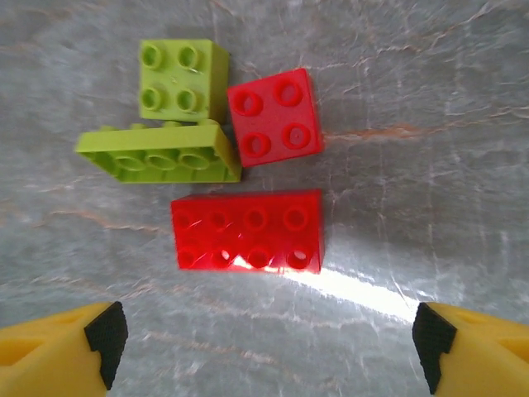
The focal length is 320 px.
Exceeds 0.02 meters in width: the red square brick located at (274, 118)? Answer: yes
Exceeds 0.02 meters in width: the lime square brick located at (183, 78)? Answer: yes
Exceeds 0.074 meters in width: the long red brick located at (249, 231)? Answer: no
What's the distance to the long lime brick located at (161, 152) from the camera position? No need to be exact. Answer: Roughly 0.13 meters.
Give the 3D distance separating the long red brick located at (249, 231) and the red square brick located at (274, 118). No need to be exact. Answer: roughly 0.05 meters
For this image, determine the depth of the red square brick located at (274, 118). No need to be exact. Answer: About 0.12 meters from the camera.
